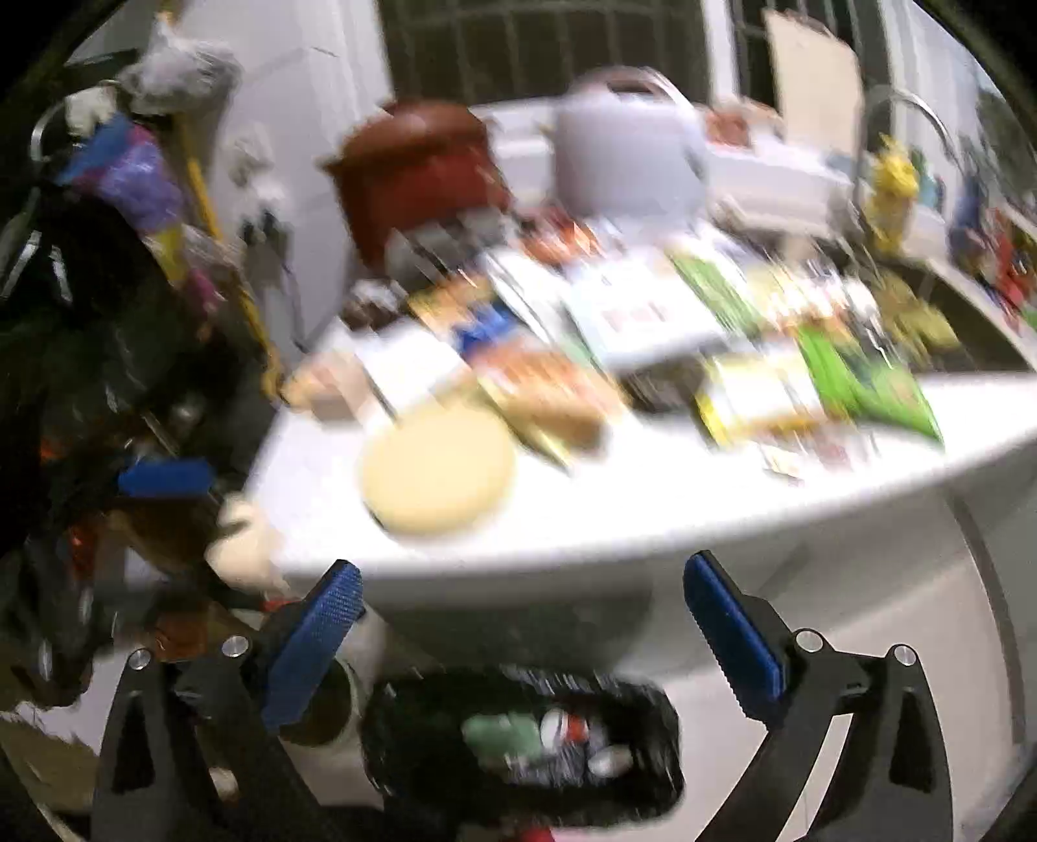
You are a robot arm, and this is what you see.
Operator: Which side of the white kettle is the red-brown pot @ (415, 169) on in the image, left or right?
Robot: left
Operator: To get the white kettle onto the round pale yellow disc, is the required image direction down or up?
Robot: down
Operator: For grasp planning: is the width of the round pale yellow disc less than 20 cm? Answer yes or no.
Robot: Yes
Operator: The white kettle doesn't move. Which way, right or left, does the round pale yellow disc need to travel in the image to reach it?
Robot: right
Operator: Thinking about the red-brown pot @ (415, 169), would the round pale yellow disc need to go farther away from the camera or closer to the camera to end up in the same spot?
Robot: farther
